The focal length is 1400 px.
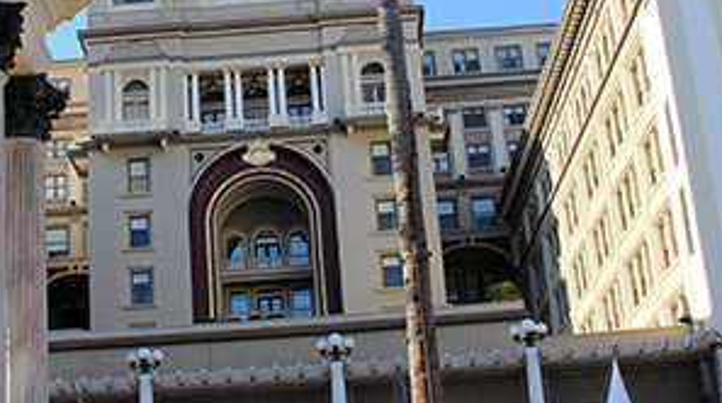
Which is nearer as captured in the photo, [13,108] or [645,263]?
[13,108]

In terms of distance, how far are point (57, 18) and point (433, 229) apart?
181ft

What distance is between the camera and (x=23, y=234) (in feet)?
69.8

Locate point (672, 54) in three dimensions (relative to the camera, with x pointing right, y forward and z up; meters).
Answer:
(12.14, 56.05, 5.79)

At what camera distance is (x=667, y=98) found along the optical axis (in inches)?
2212

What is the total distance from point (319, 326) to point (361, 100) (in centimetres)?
2185

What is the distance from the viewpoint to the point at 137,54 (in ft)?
255

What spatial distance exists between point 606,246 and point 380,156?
1344 centimetres

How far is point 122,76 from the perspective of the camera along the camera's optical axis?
77.6 m

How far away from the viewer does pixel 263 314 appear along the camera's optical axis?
259 ft

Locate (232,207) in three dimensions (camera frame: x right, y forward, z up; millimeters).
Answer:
(-7286, 79167, -349)

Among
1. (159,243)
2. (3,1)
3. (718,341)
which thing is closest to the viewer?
(3,1)

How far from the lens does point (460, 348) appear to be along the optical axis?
57211mm

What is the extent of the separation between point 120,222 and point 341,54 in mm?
15442

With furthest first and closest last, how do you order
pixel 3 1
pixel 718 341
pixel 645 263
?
pixel 645 263, pixel 718 341, pixel 3 1

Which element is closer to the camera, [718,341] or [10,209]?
[10,209]

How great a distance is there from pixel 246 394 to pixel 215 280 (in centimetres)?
2331

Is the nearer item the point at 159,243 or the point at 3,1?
the point at 3,1

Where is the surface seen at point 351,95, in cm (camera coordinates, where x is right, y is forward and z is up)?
(-55, 7754, 584)

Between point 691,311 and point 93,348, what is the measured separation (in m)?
23.5

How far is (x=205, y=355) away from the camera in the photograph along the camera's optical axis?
186 ft

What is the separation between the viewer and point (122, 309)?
243 ft

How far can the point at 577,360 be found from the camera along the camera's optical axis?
5258cm
